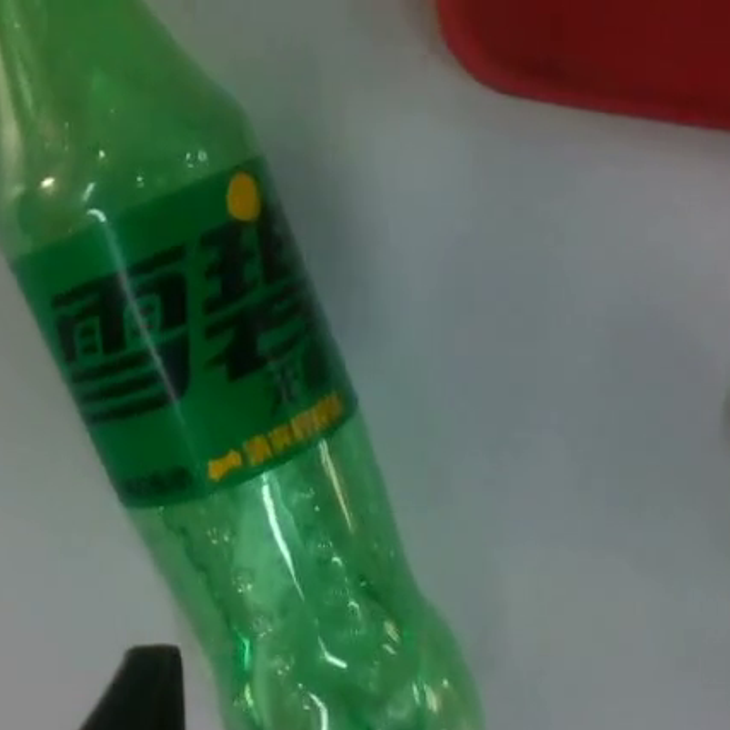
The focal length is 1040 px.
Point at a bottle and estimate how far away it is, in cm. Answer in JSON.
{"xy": [137, 223], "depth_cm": 21.0}
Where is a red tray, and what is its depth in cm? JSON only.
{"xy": [674, 60], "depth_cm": 27.7}
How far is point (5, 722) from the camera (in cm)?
27.9
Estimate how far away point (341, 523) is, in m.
0.241
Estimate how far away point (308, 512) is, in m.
0.230
